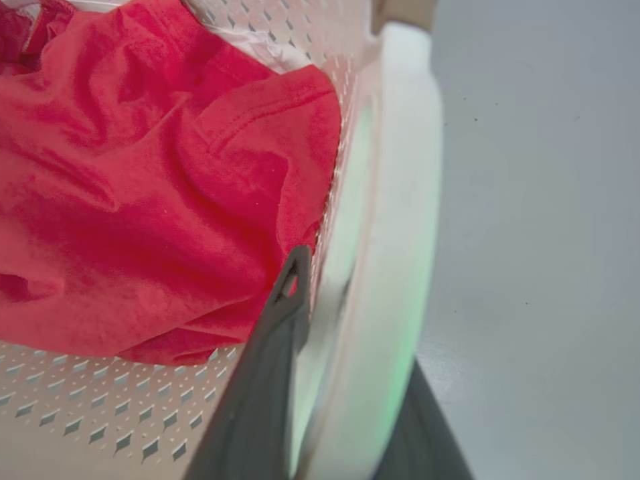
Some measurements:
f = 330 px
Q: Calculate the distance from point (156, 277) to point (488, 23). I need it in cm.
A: 24.1 centimetres
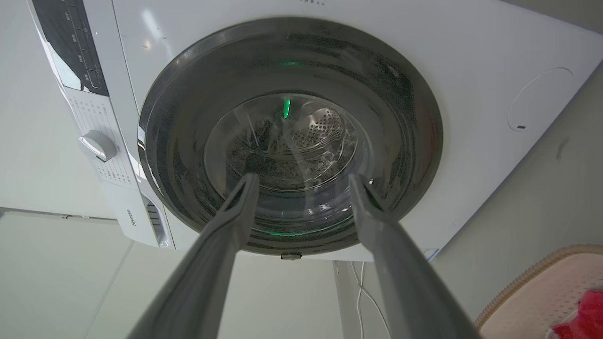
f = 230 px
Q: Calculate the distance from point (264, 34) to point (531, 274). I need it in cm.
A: 45.7 centimetres
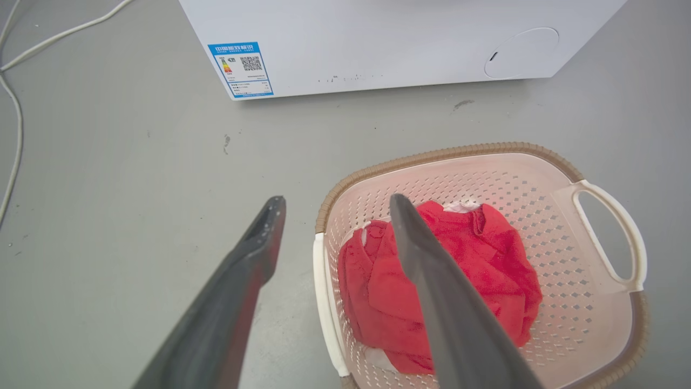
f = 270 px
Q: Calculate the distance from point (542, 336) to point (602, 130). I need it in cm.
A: 42.5 centimetres
